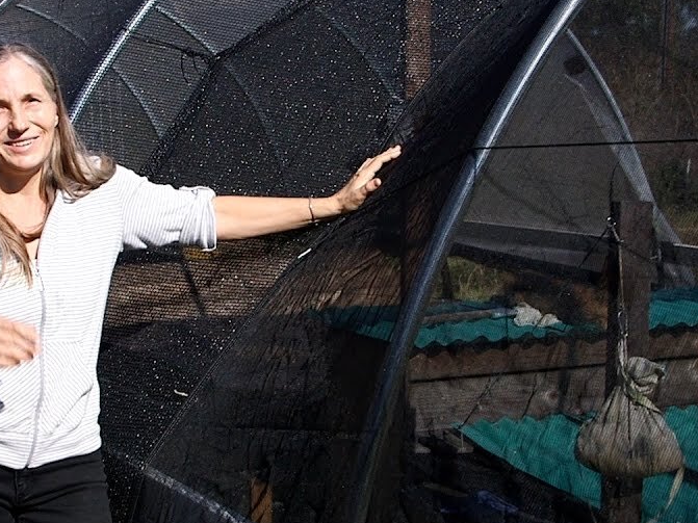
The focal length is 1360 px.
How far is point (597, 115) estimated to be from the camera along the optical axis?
97.8 inches

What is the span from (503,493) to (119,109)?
2.12 m

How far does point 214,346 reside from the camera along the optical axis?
11.0 ft

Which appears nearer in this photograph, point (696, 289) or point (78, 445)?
point (696, 289)

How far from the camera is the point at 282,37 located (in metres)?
3.94

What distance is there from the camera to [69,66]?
4211 mm

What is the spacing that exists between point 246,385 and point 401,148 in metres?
0.63

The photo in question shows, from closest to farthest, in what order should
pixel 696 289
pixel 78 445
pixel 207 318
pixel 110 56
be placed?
pixel 696 289, pixel 78 445, pixel 207 318, pixel 110 56

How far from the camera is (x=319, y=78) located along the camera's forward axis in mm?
3726

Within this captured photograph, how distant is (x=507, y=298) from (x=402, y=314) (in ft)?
0.88

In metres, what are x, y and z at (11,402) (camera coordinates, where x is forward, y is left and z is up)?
(2.67, 0.67, -0.28)

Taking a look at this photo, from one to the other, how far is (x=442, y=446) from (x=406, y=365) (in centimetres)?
19

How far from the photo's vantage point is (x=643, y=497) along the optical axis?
2.14 metres

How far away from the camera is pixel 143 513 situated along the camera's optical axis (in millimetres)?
3205

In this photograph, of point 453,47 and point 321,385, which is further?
point 453,47

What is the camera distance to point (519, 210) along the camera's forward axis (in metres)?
2.50

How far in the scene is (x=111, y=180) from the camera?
291cm

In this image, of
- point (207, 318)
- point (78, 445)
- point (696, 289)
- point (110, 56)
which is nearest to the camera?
point (696, 289)

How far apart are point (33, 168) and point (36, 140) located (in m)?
0.06

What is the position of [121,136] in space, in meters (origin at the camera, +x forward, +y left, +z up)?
(3.91, 0.66, 0.36)

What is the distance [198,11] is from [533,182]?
6.55 ft

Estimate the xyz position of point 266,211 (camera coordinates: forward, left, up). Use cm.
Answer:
(314, 19, 12)

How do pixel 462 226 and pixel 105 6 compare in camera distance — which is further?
pixel 105 6
